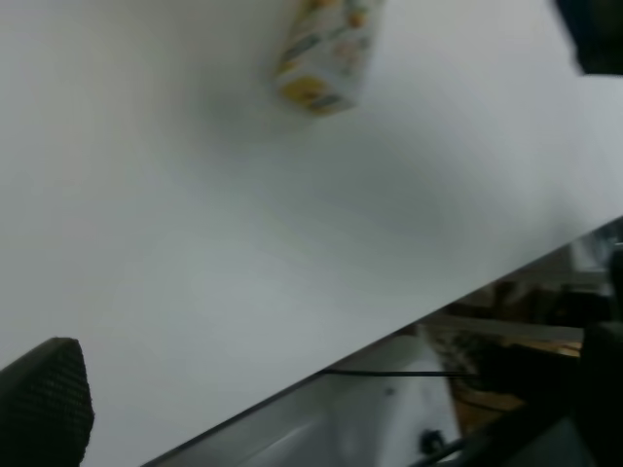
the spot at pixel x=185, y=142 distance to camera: 33.4 cm
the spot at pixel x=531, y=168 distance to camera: 52.5 cm
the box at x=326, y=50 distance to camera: 34.4 cm
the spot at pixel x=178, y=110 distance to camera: 33.2 cm
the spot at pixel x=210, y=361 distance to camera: 33.8 cm
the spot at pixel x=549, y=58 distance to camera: 54.4 cm
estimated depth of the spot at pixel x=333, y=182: 39.5 cm
